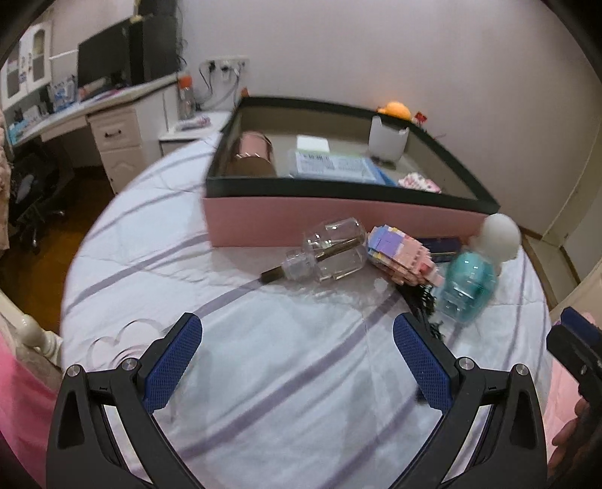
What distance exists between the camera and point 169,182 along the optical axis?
8.45 inches

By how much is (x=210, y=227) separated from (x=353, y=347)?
12.4 centimetres

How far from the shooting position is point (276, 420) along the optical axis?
0.096 metres

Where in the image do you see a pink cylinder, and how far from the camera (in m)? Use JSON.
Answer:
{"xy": [252, 151], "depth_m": 0.181}

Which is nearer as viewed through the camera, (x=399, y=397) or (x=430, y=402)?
(x=430, y=402)

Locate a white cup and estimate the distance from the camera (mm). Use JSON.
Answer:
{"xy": [388, 139], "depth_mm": 267}

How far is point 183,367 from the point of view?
0.272ft

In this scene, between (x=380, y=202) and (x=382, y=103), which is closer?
(x=380, y=202)

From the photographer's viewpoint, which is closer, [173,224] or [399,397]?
[399,397]

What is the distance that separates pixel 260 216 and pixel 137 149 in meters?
1.022

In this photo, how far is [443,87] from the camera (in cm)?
92.4

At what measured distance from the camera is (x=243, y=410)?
0.318 feet

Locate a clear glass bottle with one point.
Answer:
(335, 252)

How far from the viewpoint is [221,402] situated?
0.098m

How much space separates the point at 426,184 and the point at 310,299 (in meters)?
0.184

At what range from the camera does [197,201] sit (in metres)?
0.200

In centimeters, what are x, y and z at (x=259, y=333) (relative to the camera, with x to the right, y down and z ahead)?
(-2.1, 5.0, 12.9)

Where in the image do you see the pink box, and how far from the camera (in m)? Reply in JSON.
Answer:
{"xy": [263, 220], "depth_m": 0.156}

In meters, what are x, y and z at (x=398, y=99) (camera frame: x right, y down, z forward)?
(0.597, -0.863, 1.050)

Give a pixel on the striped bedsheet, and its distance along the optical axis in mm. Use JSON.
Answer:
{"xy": [263, 395], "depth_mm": 104}

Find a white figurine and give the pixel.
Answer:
[502, 233]

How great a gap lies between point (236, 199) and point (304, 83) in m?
1.250

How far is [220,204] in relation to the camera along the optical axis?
0.464 ft
